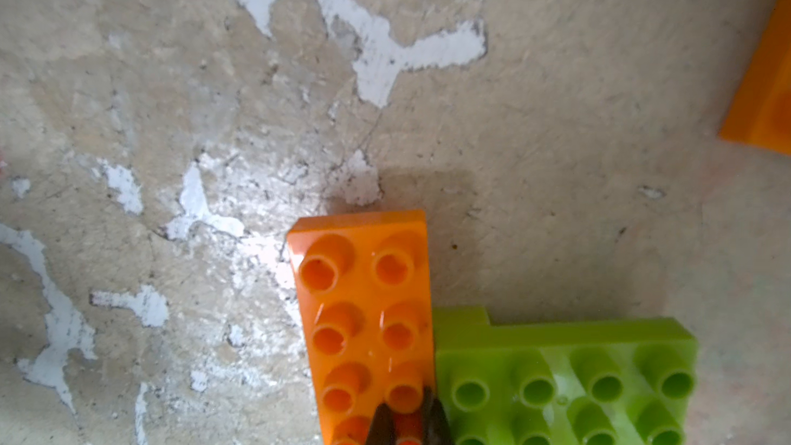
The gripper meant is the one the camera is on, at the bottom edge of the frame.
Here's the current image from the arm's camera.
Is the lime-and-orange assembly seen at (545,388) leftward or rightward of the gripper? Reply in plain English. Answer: From what I can see, right.
